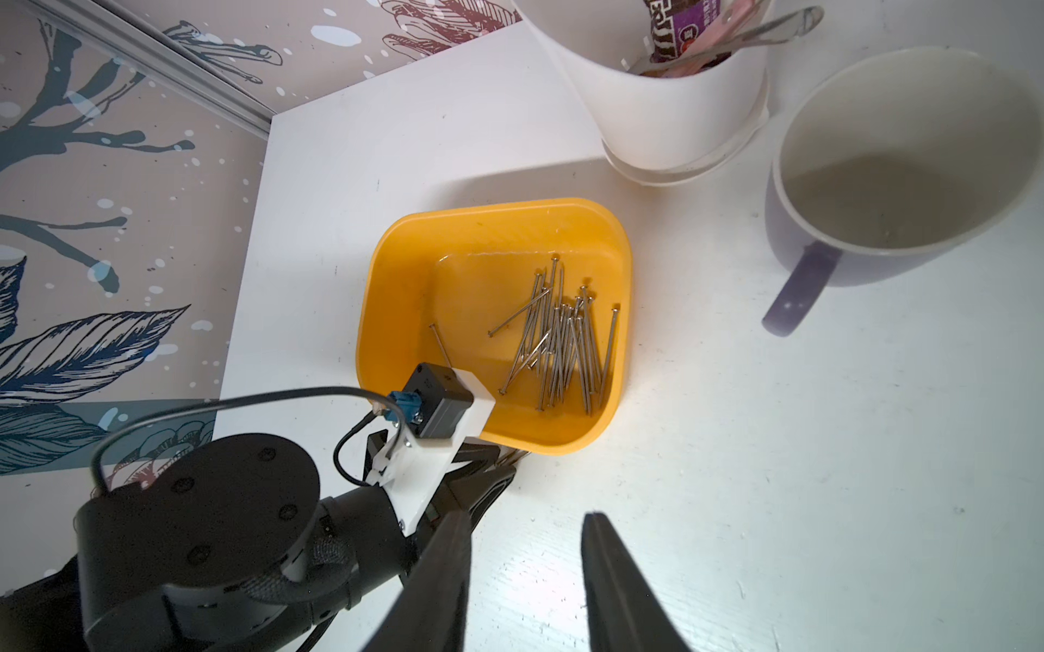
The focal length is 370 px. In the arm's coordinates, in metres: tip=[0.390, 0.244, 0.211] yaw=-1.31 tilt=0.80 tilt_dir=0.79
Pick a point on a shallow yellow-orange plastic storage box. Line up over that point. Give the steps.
Shallow yellow-orange plastic storage box: at (376, 315)
Where the gripper would land: (650, 450)
Gap right in the image ≈ -0.232 m
Gap up in the image ≈ 0.103 m
Image right, in the arm's axes = (cos(yaw), sin(yaw)) = (cos(-1.31), sin(-1.31)) = (0.258, -0.966)
Image up, in the arm's axes = (-sin(yaw), cos(yaw)) = (0.966, 0.258)
Move = gap right · image right + gap up · image up = -0.232 · (0.258, -0.966) + 0.103 · (0.966, 0.258) = (0.040, 0.251) m
Target = tip + move = (0.390, 0.244) + (0.040, 0.251) = (0.430, 0.495) m
Distance to move = √(0.040² + 0.251²) = 0.254 m
Already lined up (within 0.02 m)? 0.254 ≥ 0.02, so no
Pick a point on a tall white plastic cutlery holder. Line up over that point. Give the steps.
Tall white plastic cutlery holder: at (667, 113)
Where the gripper would land: (650, 450)
Gap right in the image ≈ 0.035 m
Gap up in the image ≈ 0.173 m
Image right, in the arm's axes = (cos(yaw), sin(yaw)) = (cos(-1.31), sin(-1.31)) = (0.258, -0.966)
Image up, in the arm's axes = (-sin(yaw), cos(yaw)) = (0.966, 0.258)
Move = gap right · image right + gap up · image up = 0.035 · (0.258, -0.966) + 0.173 · (0.966, 0.258) = (0.176, 0.011) m
Target = tip + move = (0.390, 0.244) + (0.176, 0.011) = (0.566, 0.255) m
Distance to move = √(0.176² + 0.011²) = 0.176 m
Already lined up (within 0.02 m)? 0.176 ≥ 0.02, so no
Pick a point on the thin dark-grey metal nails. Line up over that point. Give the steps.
Thin dark-grey metal nails: at (555, 345)
Where the gripper would land: (650, 450)
Gap right in the image ≈ -0.071 m
Gap up in the image ≈ 0.076 m
Image right, in the arm's axes = (cos(yaw), sin(yaw)) = (cos(-1.31), sin(-1.31)) = (0.258, -0.966)
Image up, in the arm's axes = (-sin(yaw), cos(yaw)) = (0.966, 0.258)
Move = gap right · image right + gap up · image up = -0.071 · (0.258, -0.966) + 0.076 · (0.966, 0.258) = (0.055, 0.088) m
Target = tip + move = (0.390, 0.244) + (0.055, 0.088) = (0.445, 0.332) m
Distance to move = √(0.055² + 0.088²) = 0.104 m
Already lined up (within 0.02 m)? 0.104 ≥ 0.02, so no
